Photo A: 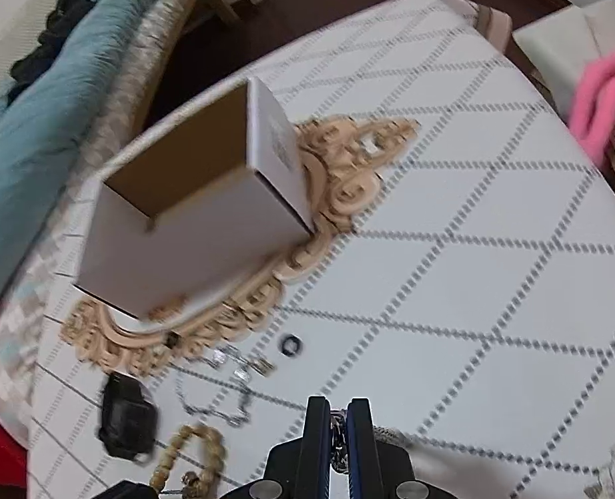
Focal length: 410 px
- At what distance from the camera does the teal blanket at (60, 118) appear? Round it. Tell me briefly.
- 22 inches or so.
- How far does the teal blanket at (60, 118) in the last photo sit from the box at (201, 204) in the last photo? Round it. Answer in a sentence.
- The distance is about 20 inches.
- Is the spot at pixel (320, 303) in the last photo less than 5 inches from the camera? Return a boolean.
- False
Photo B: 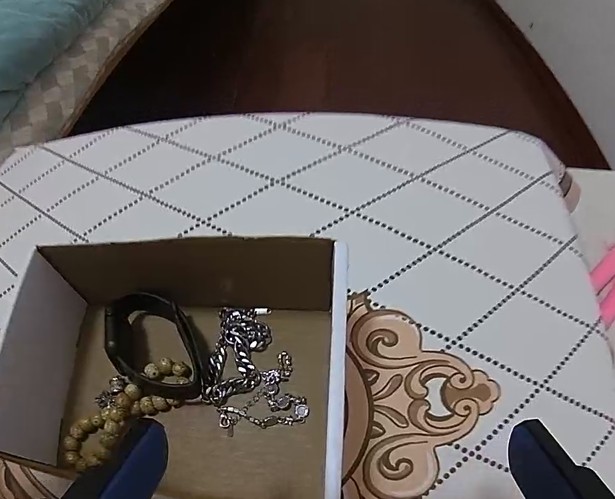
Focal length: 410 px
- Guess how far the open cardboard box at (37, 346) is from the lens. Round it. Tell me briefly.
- Looks like 8 inches.
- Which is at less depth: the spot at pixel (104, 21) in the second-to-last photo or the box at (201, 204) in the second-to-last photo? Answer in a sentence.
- The box at (201, 204) in the second-to-last photo sits closer.
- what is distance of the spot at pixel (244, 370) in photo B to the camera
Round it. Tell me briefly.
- Somewhere near 9 inches.
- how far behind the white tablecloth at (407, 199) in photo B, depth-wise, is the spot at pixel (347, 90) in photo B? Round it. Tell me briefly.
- Just about 32 inches.
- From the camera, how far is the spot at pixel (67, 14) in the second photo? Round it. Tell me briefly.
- About 17 inches from the camera.
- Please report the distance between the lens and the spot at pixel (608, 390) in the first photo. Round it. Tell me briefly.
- Roughly 6 inches from the viewpoint.
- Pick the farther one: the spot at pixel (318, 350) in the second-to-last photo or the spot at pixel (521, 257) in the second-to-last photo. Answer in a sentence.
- The spot at pixel (318, 350) in the second-to-last photo is the more distant one.
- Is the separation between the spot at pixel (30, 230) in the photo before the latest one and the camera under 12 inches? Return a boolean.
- False
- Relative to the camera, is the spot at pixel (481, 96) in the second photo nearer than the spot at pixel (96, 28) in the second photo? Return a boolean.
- False
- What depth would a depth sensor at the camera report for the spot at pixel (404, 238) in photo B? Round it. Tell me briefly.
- Looks like 11 inches.
